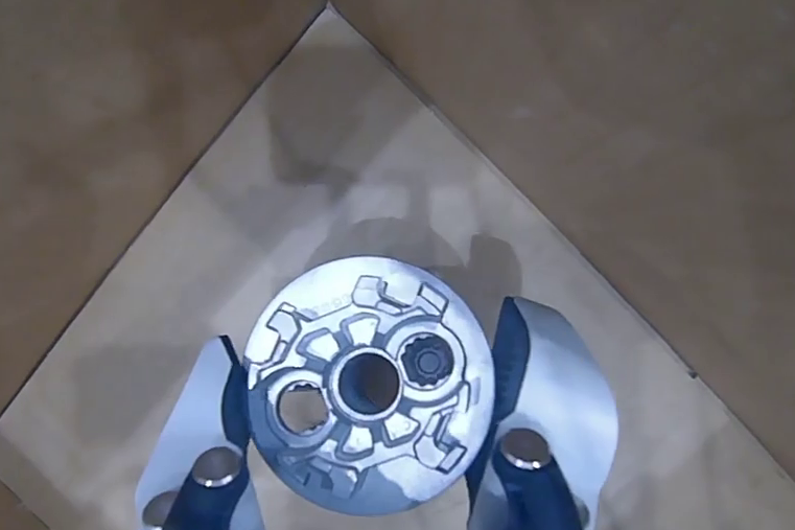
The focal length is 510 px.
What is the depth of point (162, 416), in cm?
19.1
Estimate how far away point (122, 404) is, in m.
0.19
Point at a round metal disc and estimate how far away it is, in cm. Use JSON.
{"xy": [368, 417], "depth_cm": 10.4}
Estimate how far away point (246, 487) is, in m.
0.09
